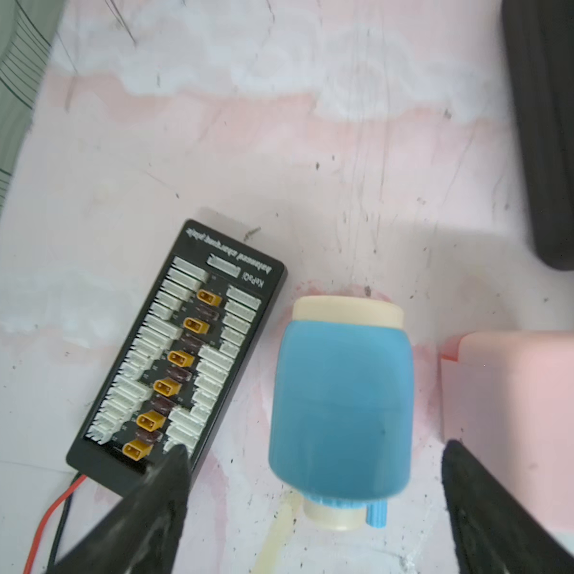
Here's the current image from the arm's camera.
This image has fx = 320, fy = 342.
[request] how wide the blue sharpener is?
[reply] 5.1 centimeters
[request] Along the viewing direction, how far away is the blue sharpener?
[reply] 11.1 centimeters
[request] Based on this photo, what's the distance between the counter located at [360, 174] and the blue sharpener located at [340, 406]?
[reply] 15.1 centimeters
